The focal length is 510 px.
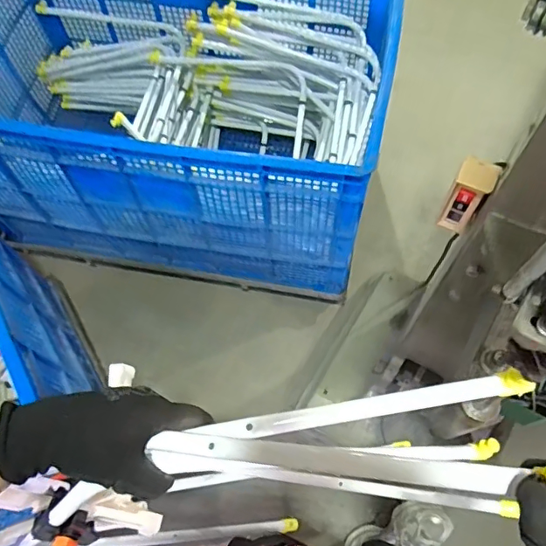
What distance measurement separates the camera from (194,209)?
1.200 meters

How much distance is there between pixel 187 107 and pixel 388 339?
87.5cm

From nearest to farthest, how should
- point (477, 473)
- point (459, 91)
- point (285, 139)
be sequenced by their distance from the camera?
point (477, 473), point (285, 139), point (459, 91)

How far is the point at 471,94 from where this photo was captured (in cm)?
191.3

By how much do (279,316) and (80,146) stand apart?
2.391ft

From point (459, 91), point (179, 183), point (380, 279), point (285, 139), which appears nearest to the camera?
point (179, 183)

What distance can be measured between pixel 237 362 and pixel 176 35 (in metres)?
0.976

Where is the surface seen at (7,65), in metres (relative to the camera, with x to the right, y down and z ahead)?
(-0.731, -0.557, 1.511)

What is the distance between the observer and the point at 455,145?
1.797 m

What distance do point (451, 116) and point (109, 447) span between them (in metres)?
1.845

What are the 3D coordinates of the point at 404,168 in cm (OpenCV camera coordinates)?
(46.3, -35.3, 182.9)

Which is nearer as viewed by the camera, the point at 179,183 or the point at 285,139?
the point at 179,183

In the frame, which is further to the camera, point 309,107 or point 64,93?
point 64,93

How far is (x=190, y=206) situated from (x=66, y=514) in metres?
0.833

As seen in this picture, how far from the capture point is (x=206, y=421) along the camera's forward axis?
407 millimetres

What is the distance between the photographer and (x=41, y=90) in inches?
65.58

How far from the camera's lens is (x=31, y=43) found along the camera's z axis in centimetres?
157.6

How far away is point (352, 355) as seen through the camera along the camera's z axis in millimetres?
1393

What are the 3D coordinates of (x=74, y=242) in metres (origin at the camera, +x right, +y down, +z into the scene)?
(-0.597, -0.082, 1.572)

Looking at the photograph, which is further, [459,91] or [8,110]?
[459,91]

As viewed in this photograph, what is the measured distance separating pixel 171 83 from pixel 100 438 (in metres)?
1.288

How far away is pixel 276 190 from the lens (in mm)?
1095

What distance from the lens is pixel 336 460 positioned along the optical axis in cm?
31.2
